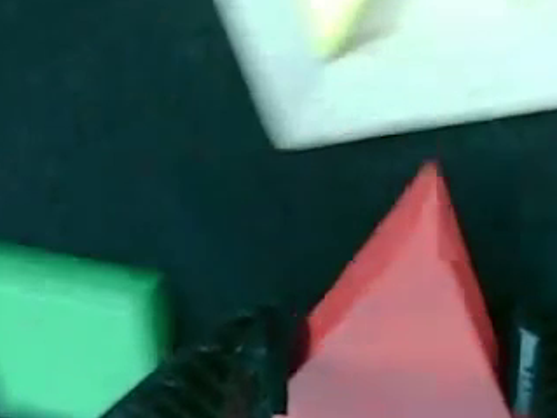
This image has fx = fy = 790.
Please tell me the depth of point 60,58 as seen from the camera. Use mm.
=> 123 millimeters.
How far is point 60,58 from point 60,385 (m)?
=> 0.062 meters.
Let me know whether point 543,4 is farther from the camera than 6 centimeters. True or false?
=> True.
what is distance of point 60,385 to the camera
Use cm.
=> 15.1 centimeters.
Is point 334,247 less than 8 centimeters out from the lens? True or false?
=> False.
